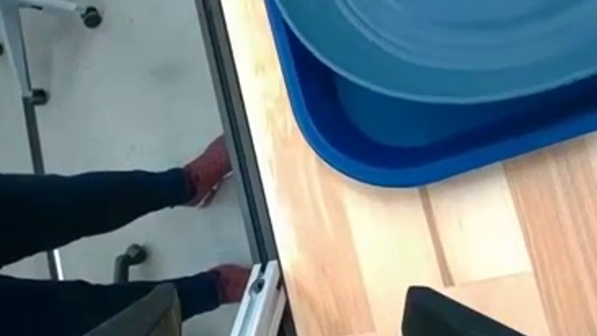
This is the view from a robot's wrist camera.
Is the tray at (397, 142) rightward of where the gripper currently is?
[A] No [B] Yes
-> B
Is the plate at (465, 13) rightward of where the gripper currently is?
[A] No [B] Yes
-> B
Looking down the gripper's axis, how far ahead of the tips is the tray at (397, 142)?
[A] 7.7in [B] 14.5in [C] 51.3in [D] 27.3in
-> A
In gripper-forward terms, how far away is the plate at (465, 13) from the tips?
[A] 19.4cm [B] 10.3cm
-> A
